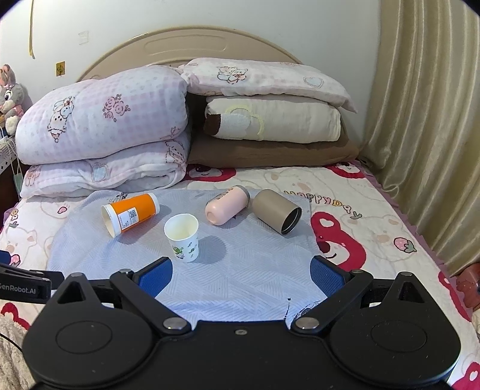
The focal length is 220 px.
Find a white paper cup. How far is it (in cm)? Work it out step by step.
Location: (180, 229)
Edges: (181, 214), (181, 261)
Apparent size = 261 - 214 = 47 px
Real size: about 9.5 cm
Depth = focal length * real size / apparent size = 220 * 9.5 / 47 = 44.5 cm
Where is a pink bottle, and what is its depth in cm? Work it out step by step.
Location: (229, 203)
Edges: (207, 218), (247, 191)
Apparent size = sqrt((247 - 207)^2 + (218 - 191)^2) = 48 px
Real size: about 12.2 cm
Depth = focal length * real size / apparent size = 220 * 12.2 / 48 = 55.9 cm
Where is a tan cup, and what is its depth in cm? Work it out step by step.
Location: (270, 207)
Edges: (254, 197), (296, 224)
Apparent size = sqrt((296 - 254)^2 + (224 - 197)^2) = 50 px
Real size: about 12.0 cm
Depth = focal length * real size / apparent size = 220 * 12.0 / 50 = 52.8 cm
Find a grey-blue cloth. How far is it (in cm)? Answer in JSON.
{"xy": [250, 272], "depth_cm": 43.0}
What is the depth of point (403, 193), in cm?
93.5
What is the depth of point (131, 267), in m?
0.418
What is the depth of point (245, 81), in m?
0.633
